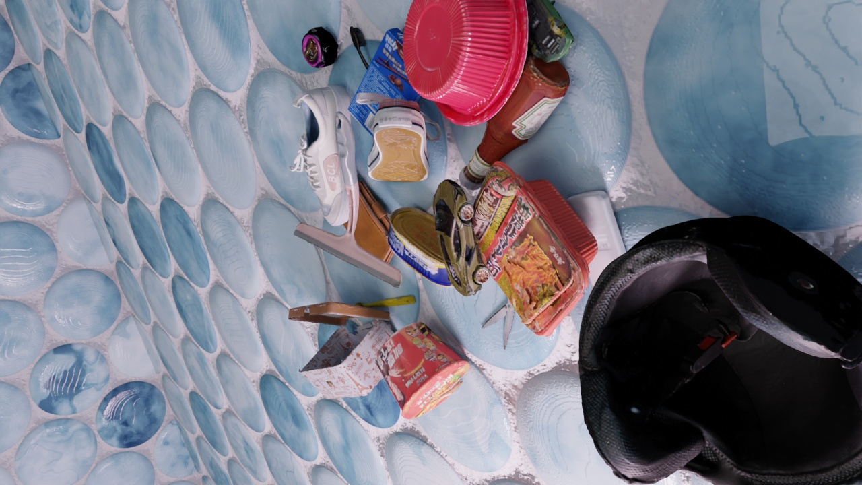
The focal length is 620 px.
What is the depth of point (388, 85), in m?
0.87
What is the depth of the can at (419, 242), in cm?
93.0
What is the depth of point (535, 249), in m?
0.72
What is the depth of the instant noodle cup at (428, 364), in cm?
102.8
